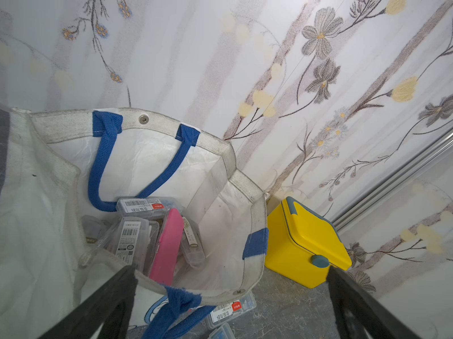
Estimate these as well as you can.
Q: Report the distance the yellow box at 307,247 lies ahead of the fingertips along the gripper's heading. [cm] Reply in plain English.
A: Close to 27.4 centimeters.
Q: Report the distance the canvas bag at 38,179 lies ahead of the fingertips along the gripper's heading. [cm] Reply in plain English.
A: Close to 9.5 centimeters.
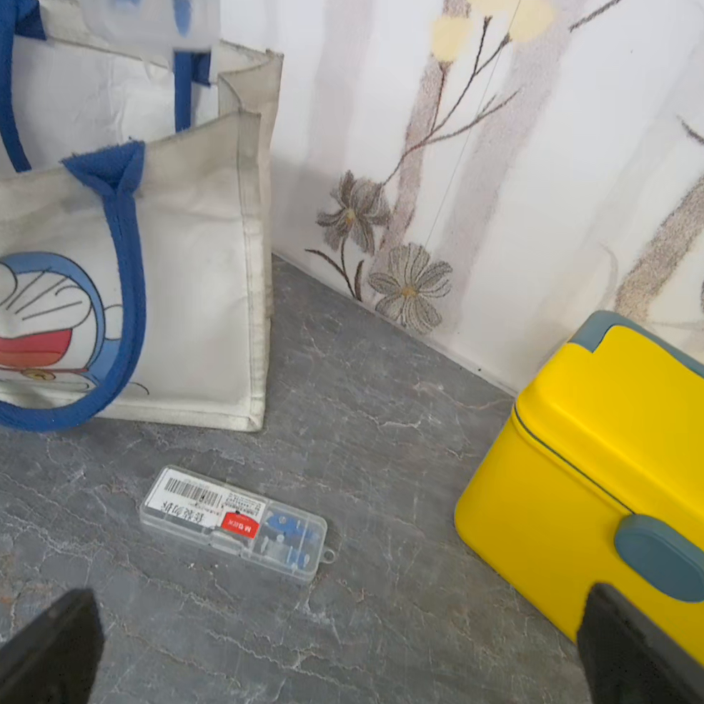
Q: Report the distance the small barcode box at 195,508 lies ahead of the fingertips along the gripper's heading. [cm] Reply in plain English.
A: Close to 18.5 centimeters.
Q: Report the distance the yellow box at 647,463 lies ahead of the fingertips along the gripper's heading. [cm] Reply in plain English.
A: Close to 14.6 centimeters.
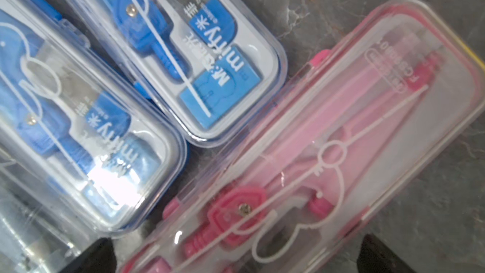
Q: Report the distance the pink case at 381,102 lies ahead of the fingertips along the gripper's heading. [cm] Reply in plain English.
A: Close to 1.9 centimeters.
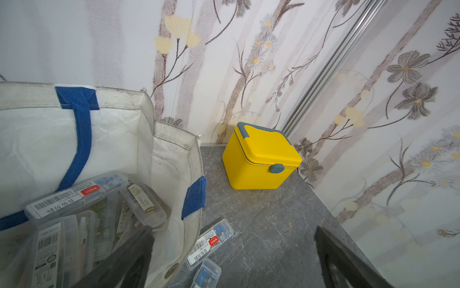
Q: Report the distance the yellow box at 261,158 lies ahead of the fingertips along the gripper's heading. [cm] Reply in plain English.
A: Close to 30.3 centimeters.
